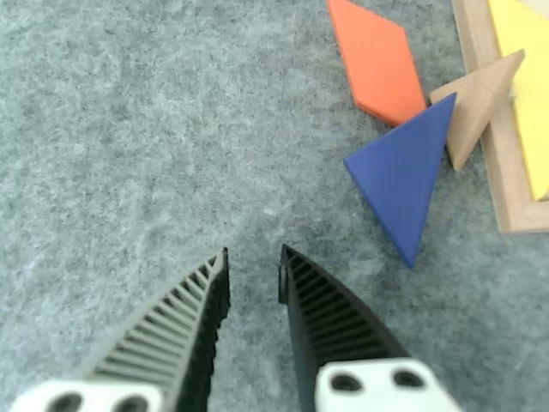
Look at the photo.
1. How far is the point at x=540, y=270 from me, looking through this camera?
roughly 14.6 centimetres
2. How much distance lies between the point at x=470, y=346 and the point at x=125, y=54, point to point?
roughly 18.3 centimetres
3. Let me check the distance from the point at x=540, y=270 to the point at x=434, y=199.
roughly 4.6 centimetres
4. The point at x=434, y=199 — depth?
roughly 15.4 centimetres
5. Farther one, the point at x=418, y=370 or the point at x=470, y=346?
the point at x=470, y=346
6. is the point at x=125, y=54 nearer to camera compared to the point at x=405, y=297
nope
